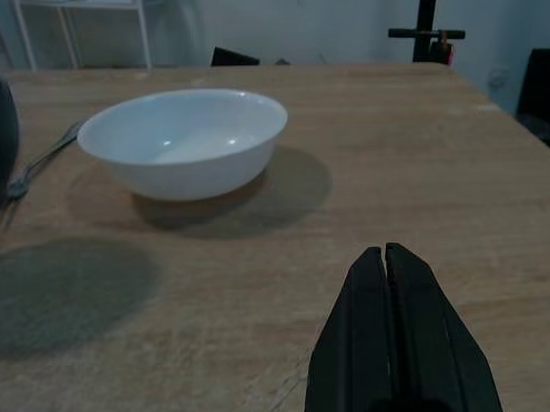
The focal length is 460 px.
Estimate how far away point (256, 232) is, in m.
0.30
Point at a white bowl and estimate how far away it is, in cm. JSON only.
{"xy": [185, 144], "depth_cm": 39.0}
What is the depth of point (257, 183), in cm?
35.4
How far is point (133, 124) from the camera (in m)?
0.37
